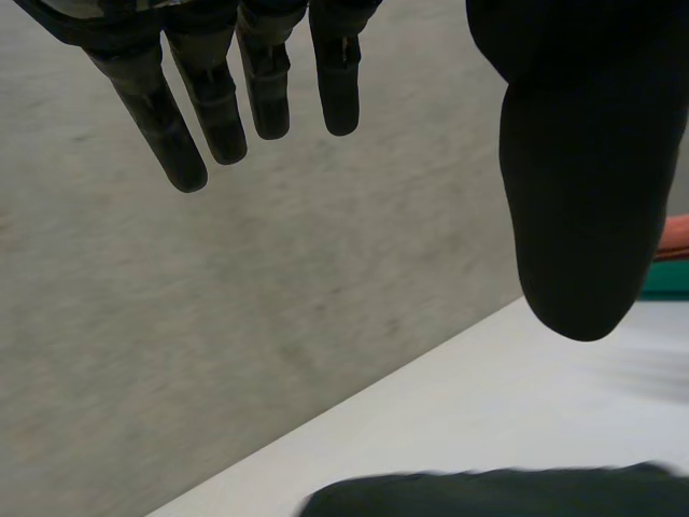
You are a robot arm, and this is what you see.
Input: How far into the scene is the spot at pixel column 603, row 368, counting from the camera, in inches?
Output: roughly 18.7 in
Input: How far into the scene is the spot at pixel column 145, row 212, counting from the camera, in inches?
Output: roughly 22.7 in
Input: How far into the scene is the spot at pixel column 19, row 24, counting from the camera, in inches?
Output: roughly 21.0 in
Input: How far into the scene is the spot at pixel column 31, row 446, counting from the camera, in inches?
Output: roughly 19.7 in
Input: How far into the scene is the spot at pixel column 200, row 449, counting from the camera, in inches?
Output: roughly 22.8 in
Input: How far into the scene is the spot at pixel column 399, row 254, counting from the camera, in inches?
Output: roughly 29.6 in
